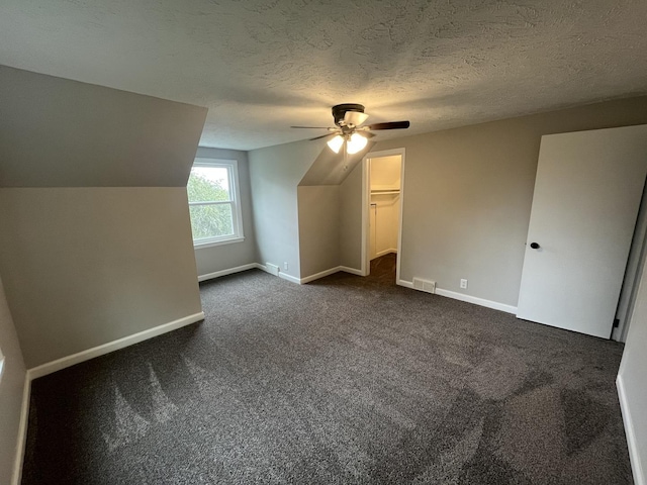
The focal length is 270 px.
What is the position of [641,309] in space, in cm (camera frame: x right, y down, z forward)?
(210, 44, 176)

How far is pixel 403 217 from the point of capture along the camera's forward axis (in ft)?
12.6

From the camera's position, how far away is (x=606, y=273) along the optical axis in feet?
8.17

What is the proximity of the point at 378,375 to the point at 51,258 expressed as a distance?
9.50ft

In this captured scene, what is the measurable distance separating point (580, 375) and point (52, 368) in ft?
14.3

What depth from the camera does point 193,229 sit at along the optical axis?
171 inches

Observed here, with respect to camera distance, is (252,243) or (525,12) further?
(252,243)

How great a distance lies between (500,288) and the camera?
3.18 m

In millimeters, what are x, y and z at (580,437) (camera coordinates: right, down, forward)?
(1544, 1167, 1605)

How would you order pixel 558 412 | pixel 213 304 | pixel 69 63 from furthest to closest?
pixel 213 304 > pixel 558 412 > pixel 69 63

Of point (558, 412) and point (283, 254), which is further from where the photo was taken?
point (283, 254)

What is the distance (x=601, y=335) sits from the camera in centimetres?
260

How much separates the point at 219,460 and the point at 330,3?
228cm

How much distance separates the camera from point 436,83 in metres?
1.82

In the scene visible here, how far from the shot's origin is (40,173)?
6.69 ft

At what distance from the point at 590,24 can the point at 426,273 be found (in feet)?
9.76

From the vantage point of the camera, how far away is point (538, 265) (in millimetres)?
2811

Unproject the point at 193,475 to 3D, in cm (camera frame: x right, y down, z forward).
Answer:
(-70, 125, 143)

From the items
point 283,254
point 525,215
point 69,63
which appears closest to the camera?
point 69,63

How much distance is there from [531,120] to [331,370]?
3123mm

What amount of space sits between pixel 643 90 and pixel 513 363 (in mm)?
2375

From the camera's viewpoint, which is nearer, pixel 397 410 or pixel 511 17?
pixel 511 17

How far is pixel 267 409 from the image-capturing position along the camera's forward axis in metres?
1.86
